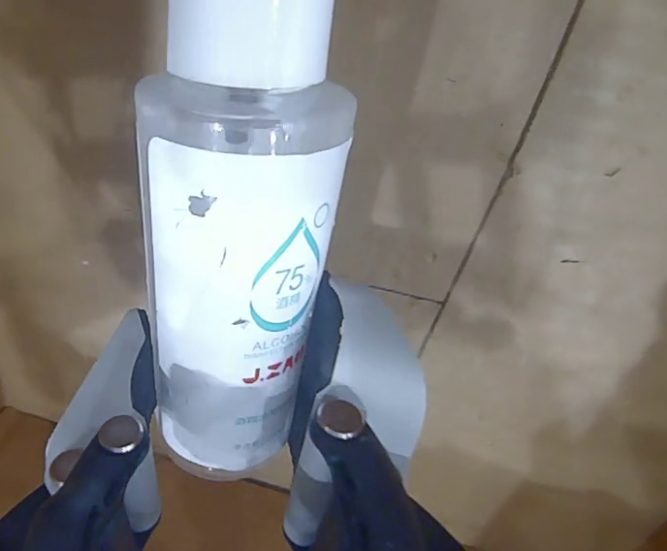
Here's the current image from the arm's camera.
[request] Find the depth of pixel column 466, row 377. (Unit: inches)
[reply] 6.8 inches.
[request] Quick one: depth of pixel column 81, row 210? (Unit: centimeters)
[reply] 15.2 centimeters.
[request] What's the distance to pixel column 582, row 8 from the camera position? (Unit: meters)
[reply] 0.121 meters.
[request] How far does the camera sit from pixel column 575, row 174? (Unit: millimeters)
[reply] 138 millimeters.
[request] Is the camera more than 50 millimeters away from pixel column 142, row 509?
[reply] Yes.
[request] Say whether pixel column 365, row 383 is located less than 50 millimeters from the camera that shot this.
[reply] No.
